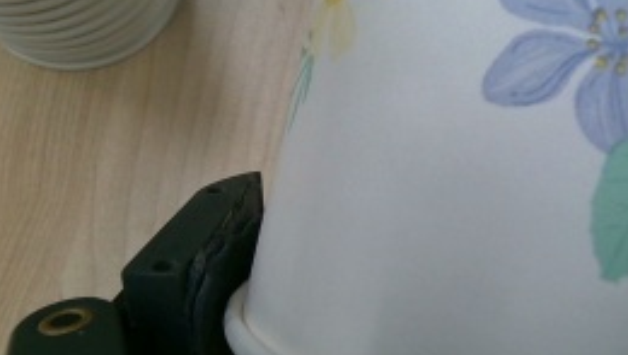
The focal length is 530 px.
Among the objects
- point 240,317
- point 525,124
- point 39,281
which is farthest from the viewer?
point 39,281

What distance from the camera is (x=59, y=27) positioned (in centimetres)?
17.1

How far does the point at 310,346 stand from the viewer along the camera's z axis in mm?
63

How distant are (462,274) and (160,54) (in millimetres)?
165

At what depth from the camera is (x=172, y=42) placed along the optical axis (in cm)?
19.6

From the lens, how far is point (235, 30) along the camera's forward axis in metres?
0.196

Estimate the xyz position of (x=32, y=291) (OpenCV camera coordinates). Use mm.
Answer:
(-89, 37, 180)

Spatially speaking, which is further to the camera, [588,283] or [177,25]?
[177,25]

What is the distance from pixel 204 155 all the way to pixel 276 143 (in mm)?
25

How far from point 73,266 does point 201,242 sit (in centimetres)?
12.2

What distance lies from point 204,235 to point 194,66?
0.126m

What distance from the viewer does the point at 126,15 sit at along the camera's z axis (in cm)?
17.9

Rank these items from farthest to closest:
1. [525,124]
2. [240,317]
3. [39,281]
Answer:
[39,281] > [240,317] > [525,124]

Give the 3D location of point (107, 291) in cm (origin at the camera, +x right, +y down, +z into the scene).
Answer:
(-6.6, 3.7, 17.8)

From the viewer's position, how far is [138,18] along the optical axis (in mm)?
184

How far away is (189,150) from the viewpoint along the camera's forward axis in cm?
18.7

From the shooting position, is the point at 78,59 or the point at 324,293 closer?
the point at 324,293

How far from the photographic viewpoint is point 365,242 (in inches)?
2.35

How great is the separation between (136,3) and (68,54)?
2.8cm

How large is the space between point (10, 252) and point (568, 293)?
180mm

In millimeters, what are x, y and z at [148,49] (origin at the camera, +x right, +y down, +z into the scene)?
(-57, -45, 196)

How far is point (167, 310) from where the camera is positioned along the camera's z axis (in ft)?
0.235
